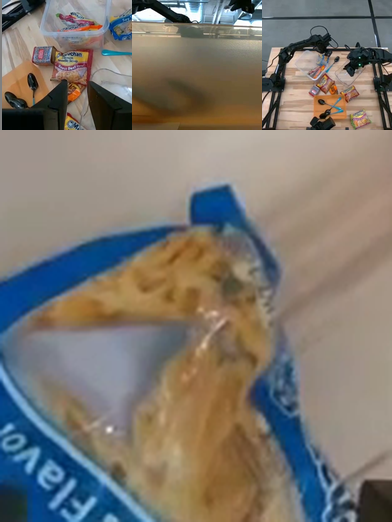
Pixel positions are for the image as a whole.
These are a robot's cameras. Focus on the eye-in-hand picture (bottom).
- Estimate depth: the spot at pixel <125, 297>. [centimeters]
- around 14.3 centimeters
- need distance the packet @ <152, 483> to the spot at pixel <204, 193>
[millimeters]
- around 71 millimeters
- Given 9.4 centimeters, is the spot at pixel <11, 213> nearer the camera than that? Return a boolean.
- false
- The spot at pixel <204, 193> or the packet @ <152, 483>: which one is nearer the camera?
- the packet @ <152, 483>
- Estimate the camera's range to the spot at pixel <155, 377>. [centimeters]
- around 13.8 centimeters
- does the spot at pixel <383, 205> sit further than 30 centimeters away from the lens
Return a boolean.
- false
